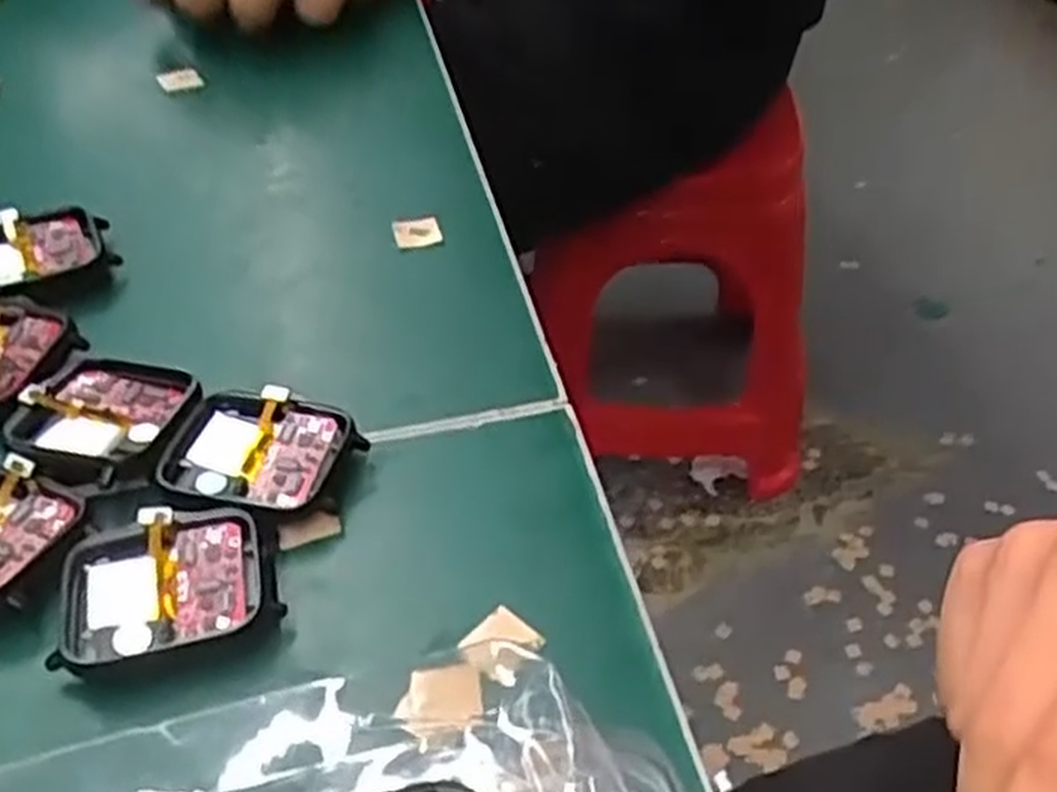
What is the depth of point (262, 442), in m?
0.258
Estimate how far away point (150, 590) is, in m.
0.228
